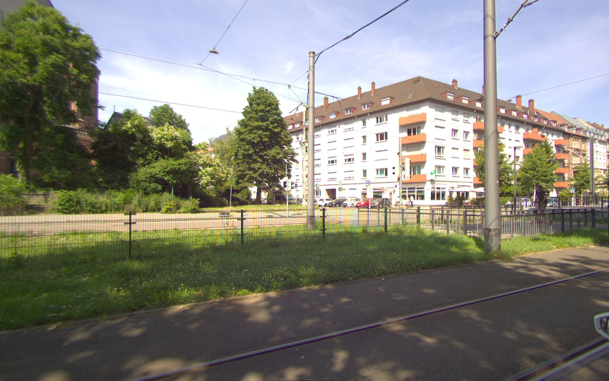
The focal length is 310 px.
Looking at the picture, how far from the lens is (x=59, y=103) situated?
1133 inches

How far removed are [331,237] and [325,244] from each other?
1229mm

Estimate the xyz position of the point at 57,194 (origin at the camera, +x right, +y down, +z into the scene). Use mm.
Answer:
(-20238, 95, 25379)

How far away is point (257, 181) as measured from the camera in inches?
1648

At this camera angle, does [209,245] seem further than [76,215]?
No

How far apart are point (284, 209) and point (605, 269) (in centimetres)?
2682

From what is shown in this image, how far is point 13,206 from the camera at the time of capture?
22804mm

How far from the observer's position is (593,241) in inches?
390

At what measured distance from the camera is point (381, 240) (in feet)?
29.6

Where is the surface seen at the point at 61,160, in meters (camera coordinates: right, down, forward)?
(-22.04, -2.82, 28.07)

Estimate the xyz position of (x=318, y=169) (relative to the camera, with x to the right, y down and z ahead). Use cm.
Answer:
(236, -451, 6264)

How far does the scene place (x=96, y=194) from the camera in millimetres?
27717

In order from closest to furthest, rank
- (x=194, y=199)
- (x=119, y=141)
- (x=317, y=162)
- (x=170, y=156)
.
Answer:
(x=194, y=199)
(x=170, y=156)
(x=119, y=141)
(x=317, y=162)

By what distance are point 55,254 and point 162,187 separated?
26952mm

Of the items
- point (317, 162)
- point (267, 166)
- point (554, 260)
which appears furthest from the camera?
point (317, 162)

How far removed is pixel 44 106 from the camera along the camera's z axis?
2512 cm

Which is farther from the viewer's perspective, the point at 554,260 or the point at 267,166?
the point at 267,166

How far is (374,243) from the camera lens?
333 inches

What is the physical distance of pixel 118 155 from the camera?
3433 centimetres

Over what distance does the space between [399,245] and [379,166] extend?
45.5 m

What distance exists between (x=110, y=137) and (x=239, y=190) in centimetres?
1741

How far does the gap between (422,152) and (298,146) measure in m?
28.6

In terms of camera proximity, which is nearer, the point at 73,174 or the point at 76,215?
the point at 76,215
